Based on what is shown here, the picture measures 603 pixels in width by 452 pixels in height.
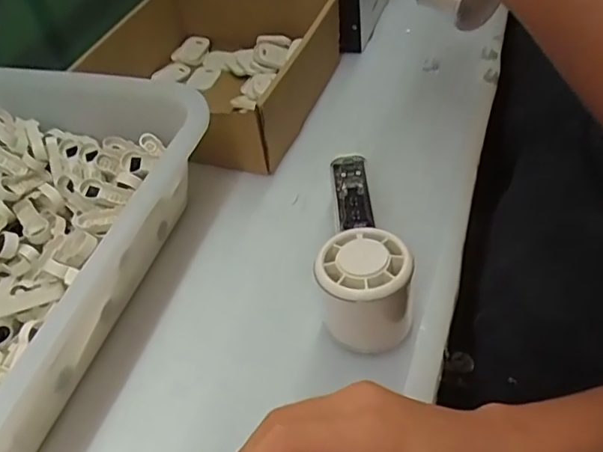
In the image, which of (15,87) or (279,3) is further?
(279,3)

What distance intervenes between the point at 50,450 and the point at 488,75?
18.88 inches

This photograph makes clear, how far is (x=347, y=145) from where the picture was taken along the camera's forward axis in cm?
51.2

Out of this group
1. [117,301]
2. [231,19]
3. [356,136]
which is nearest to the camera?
[117,301]

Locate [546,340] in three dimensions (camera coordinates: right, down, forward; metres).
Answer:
(0.231, 0.108, 0.528)

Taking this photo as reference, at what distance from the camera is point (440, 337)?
1.182 ft

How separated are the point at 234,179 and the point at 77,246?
141 millimetres

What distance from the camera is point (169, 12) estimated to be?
608 mm

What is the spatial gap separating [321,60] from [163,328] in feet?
1.06

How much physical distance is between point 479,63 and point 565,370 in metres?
0.30

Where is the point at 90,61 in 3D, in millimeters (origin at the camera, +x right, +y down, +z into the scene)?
(-251, -196, 667)

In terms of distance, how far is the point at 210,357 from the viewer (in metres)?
0.37

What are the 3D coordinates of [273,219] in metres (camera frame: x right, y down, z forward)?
(-0.022, -0.005, 0.438)

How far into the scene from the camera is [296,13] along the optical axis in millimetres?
552

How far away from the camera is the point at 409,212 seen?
0.44 meters

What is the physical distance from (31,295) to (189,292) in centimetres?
10.3

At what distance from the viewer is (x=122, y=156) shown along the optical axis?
1.456 ft

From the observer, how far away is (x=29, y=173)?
0.46m

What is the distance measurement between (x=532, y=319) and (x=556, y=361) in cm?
4.8

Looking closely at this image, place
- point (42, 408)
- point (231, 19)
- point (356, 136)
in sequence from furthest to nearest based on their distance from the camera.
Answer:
1. point (231, 19)
2. point (356, 136)
3. point (42, 408)

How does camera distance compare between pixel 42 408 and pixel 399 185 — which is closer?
pixel 42 408

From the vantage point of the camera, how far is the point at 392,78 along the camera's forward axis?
22.97 inches

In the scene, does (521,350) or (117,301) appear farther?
(521,350)
